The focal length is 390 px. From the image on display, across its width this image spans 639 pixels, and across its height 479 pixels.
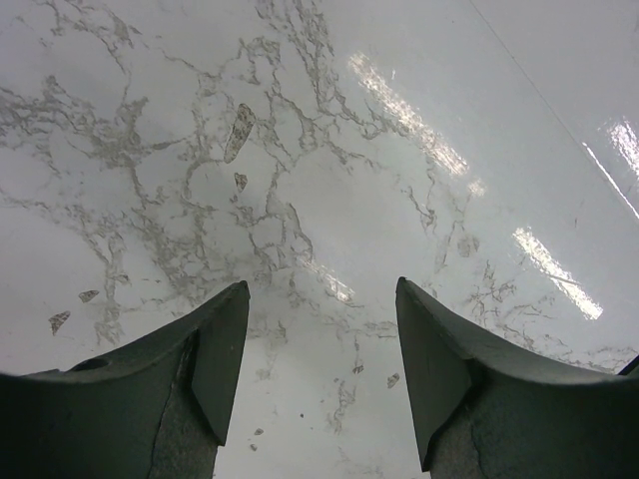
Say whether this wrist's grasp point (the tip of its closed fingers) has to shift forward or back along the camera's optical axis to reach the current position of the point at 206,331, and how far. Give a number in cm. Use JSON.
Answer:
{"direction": "back", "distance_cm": 5.2}

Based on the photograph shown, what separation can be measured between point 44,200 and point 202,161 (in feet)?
0.229

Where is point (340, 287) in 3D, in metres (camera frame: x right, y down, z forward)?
(0.008, 0.025, 0.210)

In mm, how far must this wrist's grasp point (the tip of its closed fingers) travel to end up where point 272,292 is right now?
61

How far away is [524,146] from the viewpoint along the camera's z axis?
7.97 inches

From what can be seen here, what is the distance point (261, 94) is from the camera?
171mm

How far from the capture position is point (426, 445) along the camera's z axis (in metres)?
0.106

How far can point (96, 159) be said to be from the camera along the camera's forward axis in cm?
16.8

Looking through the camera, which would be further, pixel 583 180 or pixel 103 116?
pixel 583 180

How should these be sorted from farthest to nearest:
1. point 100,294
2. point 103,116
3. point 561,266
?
point 561,266
point 100,294
point 103,116

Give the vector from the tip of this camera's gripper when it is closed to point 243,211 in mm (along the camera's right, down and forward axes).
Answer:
(-37, -33, 38)

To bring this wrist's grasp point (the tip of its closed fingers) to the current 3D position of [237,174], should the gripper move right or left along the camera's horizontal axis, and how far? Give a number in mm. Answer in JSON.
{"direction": "left", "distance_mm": 39}

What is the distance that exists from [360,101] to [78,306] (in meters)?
0.166

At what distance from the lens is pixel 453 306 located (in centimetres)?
22.8

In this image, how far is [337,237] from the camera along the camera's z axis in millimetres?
200

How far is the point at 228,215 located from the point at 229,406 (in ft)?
0.310

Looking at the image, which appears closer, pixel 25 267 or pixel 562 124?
pixel 25 267

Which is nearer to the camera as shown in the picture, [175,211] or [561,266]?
[175,211]

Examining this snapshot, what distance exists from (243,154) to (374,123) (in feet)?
0.207

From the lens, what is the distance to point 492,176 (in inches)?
8.06

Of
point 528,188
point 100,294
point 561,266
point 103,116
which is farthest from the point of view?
point 561,266

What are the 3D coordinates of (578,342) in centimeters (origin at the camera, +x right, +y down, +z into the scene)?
(16.8, 6.8, 25.7)

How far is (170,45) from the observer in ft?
0.521

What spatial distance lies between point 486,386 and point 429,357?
0.118 ft

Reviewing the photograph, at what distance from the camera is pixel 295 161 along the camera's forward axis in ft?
0.603

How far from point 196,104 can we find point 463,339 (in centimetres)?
14.3

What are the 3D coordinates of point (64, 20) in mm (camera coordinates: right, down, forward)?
(-101, -85, 149)
